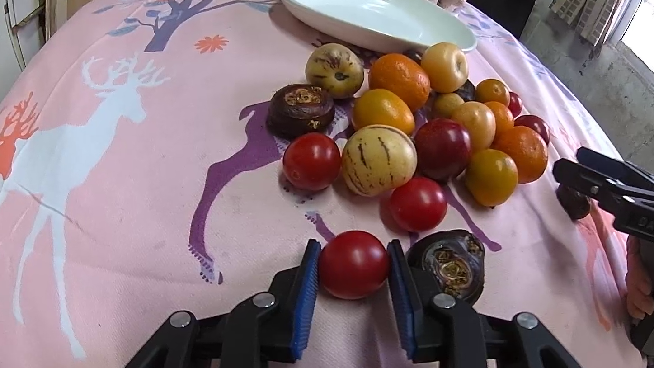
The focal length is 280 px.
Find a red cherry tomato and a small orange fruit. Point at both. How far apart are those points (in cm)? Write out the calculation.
Red cherry tomato: at (353, 261), depth ≈ 10.6 cm
Small orange fruit: at (396, 73), depth ≈ 18.1 cm
Gap in the image plane ≈ 11.0 cm
Depth gap = 18.1 − 10.6 = 7.5 cm
Total distance = √(gap in the image plane² + depth gap²) = √(11.0² + 7.5²) = 13.3 cm
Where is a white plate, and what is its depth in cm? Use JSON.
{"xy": [368, 14], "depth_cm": 33.0}
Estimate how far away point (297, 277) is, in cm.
9.1
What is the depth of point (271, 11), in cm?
27.9
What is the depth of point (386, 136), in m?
0.134
